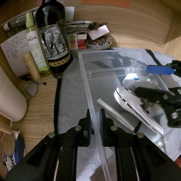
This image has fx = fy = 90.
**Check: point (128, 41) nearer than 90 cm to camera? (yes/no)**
yes

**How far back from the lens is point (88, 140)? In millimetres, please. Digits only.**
67

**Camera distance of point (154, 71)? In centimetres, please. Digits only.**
12.9

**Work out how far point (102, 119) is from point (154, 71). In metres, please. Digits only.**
0.135

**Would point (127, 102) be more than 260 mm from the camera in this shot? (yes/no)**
no

